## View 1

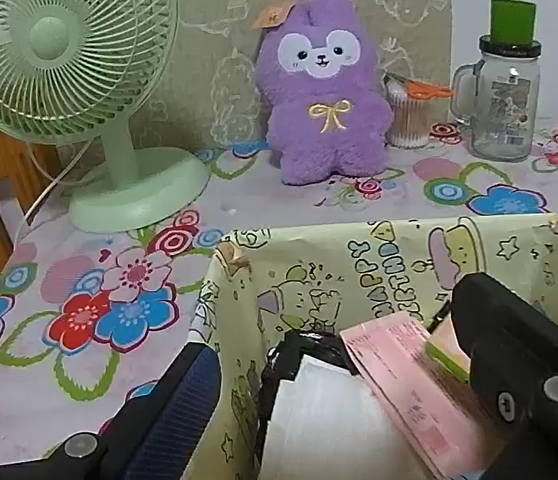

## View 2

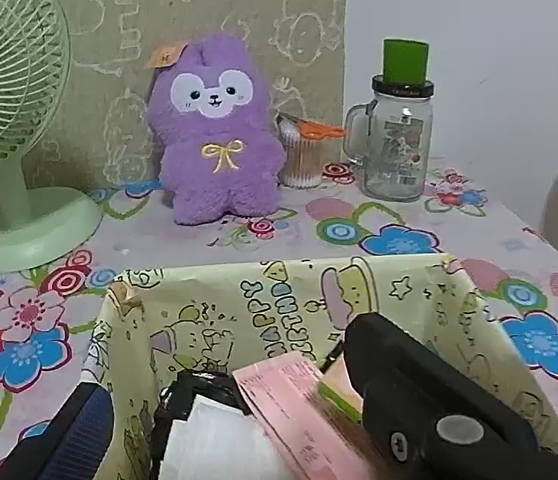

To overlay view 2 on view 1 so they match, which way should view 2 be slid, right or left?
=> right
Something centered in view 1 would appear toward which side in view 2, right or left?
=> left
